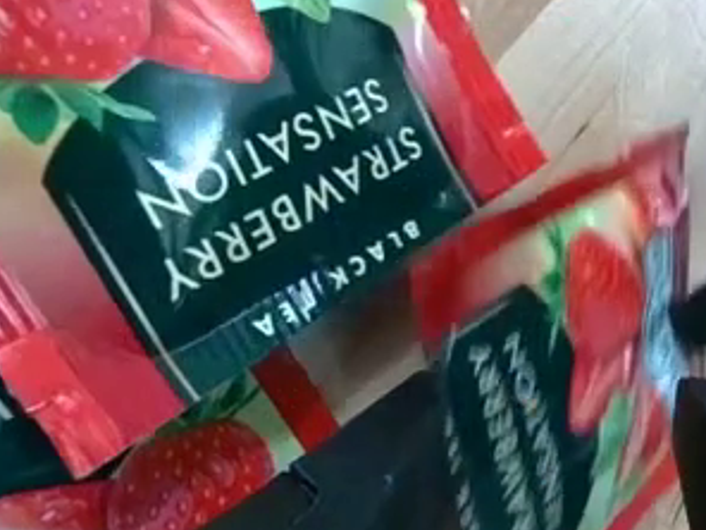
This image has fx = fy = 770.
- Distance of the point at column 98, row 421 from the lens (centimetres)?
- 7.6cm
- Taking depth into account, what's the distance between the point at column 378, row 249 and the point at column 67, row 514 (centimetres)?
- 4.1cm
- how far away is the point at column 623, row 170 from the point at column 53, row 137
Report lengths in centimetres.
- 8.9cm
